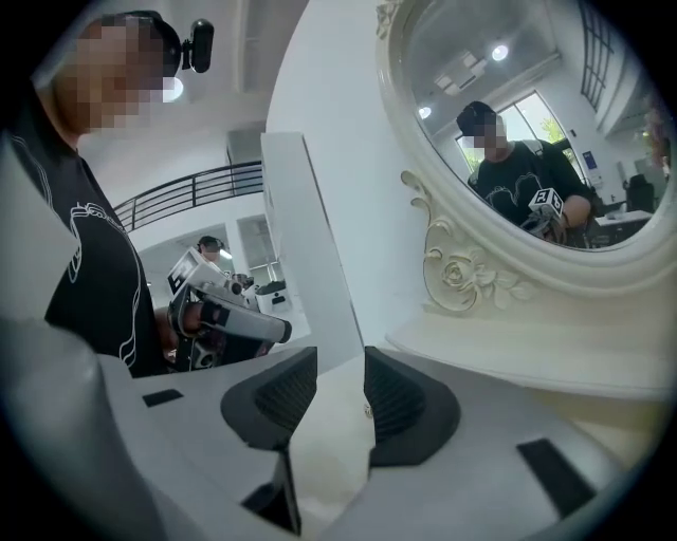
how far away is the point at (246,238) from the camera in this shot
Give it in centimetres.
Around 300.8 centimetres
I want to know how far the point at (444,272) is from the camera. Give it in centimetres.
Around 27.2 centimetres
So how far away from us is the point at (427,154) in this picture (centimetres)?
Around 22.9 centimetres
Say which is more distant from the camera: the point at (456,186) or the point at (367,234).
The point at (367,234)
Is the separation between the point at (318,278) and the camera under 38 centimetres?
No
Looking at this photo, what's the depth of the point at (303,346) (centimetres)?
Around 72.7 centimetres
